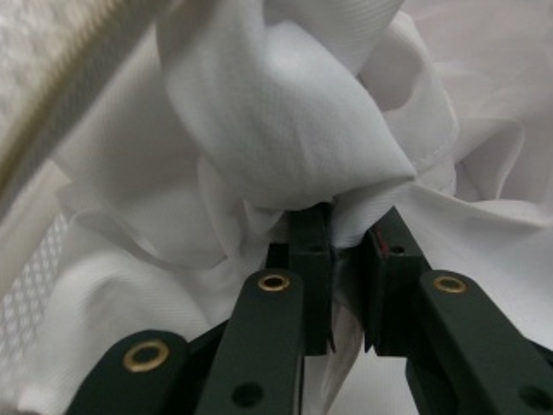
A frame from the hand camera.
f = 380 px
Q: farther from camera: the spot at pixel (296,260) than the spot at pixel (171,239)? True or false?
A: false
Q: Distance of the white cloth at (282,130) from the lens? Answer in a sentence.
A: Looking through the camera, the white cloth at (282,130) is about 7.7cm away.
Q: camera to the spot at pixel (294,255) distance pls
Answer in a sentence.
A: From where the picture was taken, the spot at pixel (294,255) is about 7.5cm away.
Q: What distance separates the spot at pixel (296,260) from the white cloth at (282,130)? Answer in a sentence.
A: The real-world distance between the spot at pixel (296,260) and the white cloth at (282,130) is approximately 2.6cm.
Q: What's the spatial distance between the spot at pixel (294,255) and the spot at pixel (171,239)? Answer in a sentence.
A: A string stretched from the spot at pixel (294,255) to the spot at pixel (171,239) would measure 4.8cm.
